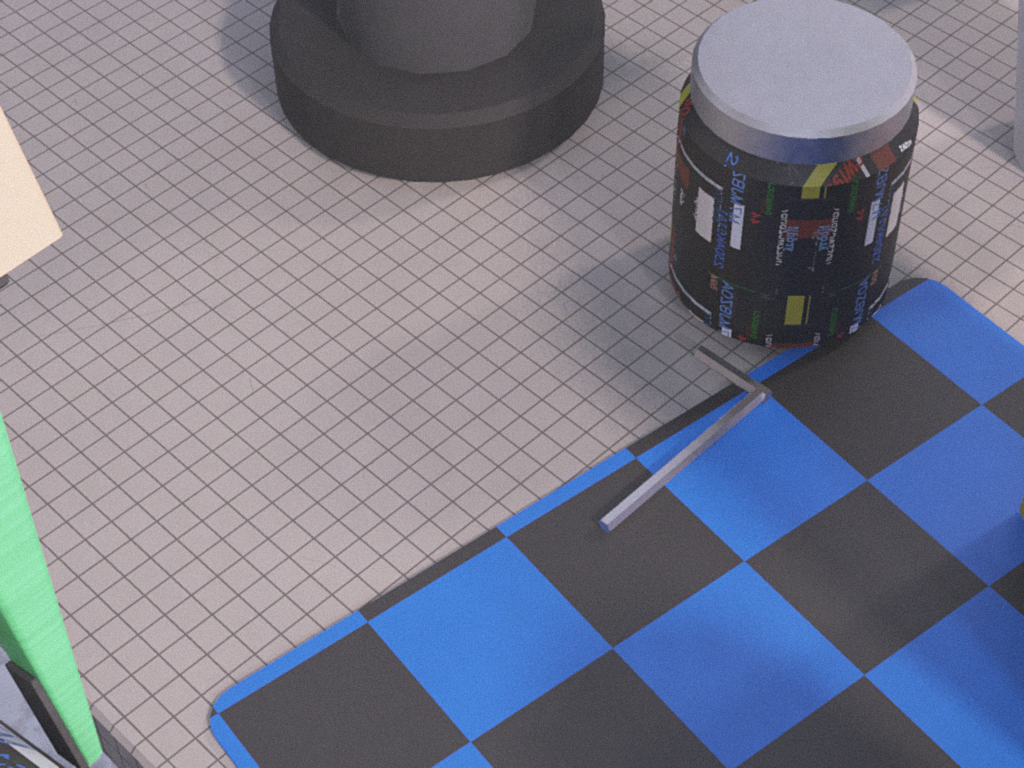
[request] Determine whether pixel (785,211) is located at a distance greater than 30 centimetres from the camera.
[reply] yes
[request] Where along the depth axis is pixel (826,474), counting from the camera? Roughly is fine. Reply in plain English.
[reply] Looking through the camera, pixel (826,474) is about 64 centimetres away.
[request] If I drew a straight line from the hex key located at (700,442) to pixel (959,672), how long would it be? Roughly is fine. Reply in plain English.
[reply] Measured in 3D, the distance from the hex key located at (700,442) to pixel (959,672) is 12 centimetres.
[request] Work out how far pixel (3,470) is from the camera's viewpoint. Roughly is fine. Reply in plain English.
[reply] The z-distance from the camera to pixel (3,470) is 29 centimetres.
[request] Which one is farther, camera-wise: pixel (438,32) or the jar located at (791,171)? Reply in plain English.
[reply] Of pixel (438,32) and the jar located at (791,171), the more distant from the viewpoint is pixel (438,32).
